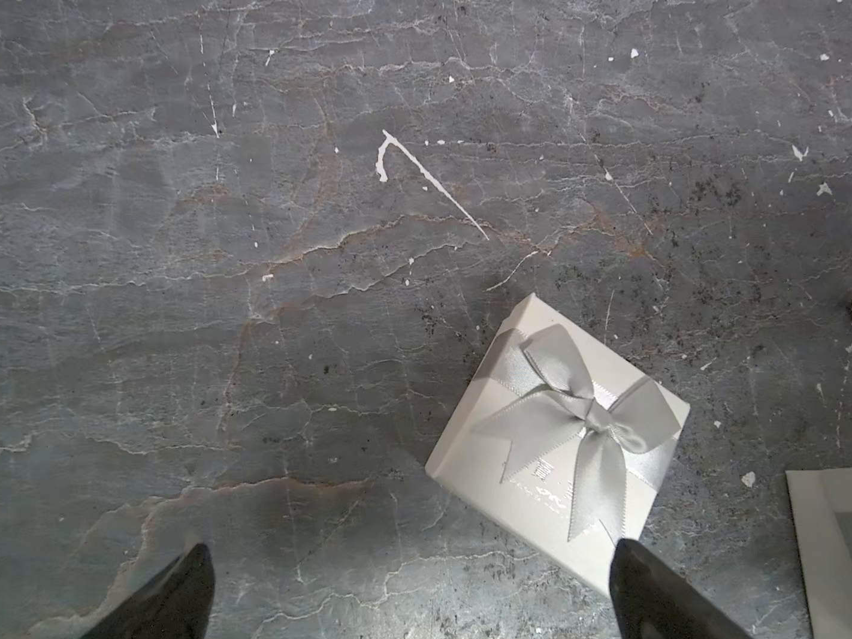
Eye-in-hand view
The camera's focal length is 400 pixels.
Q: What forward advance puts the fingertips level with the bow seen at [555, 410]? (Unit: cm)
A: 5.5 cm
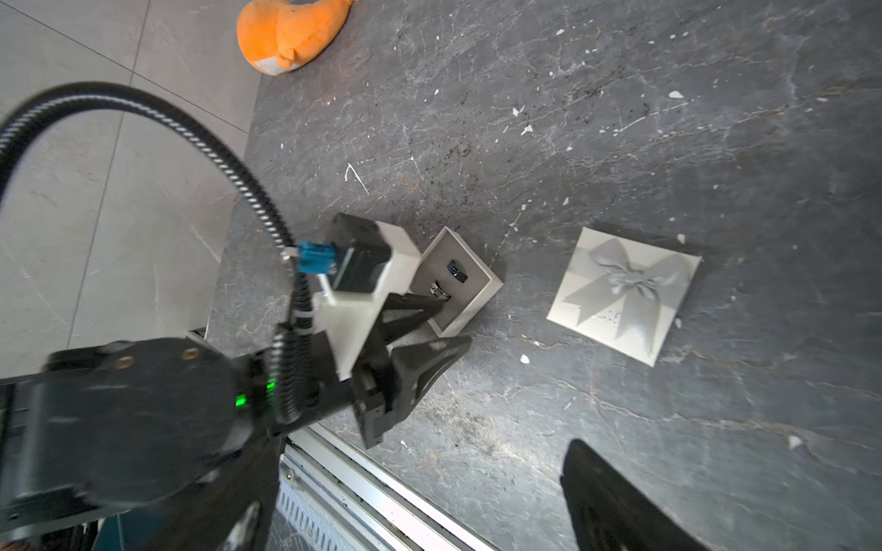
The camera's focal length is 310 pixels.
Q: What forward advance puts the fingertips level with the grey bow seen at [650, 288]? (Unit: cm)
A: 14.1 cm
